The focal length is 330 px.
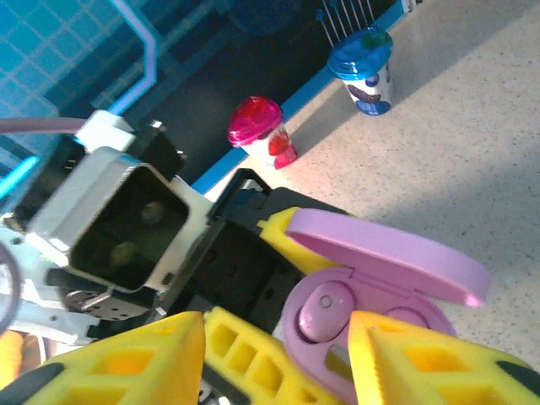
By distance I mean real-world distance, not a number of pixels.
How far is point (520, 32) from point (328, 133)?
31.6 centimetres

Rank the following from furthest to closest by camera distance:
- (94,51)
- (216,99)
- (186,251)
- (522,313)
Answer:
(216,99) > (94,51) > (522,313) > (186,251)

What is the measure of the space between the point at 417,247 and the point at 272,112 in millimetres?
456

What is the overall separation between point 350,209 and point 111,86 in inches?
17.30

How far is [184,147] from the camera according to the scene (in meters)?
0.666

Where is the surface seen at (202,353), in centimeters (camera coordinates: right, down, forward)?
(-1.9, 4.2, 9.3)

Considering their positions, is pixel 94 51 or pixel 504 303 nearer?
pixel 504 303

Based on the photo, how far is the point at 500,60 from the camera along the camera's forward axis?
0.481m

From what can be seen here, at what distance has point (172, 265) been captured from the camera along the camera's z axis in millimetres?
160

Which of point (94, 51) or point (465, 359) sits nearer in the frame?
point (465, 359)

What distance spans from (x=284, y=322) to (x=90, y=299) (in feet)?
0.643

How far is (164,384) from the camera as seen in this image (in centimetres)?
6.3

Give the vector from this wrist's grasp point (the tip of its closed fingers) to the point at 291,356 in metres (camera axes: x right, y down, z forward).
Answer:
(0.006, 0.018, 0.022)

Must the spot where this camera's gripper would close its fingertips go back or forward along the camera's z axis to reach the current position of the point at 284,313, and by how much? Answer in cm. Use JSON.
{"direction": "forward", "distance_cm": 3.0}

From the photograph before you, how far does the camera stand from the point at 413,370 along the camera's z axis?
0.060 m

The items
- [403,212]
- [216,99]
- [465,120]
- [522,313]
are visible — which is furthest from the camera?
[216,99]

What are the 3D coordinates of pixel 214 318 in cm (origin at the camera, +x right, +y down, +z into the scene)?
(-2.2, 4.5, 13.1)

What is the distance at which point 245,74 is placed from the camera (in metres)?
0.647

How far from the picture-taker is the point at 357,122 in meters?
0.558

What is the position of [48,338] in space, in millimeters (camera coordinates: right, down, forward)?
(-240, 143, 352)

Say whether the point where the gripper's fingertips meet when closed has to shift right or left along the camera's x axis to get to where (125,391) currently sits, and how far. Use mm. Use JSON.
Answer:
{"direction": "left", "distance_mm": 26}

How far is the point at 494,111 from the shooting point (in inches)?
17.31

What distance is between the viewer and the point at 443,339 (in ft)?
0.234

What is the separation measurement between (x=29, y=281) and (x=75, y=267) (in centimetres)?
18.6

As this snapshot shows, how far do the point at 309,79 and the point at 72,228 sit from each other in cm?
69.3

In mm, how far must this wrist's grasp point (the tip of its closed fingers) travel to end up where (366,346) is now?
26

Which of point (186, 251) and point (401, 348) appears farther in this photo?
point (186, 251)
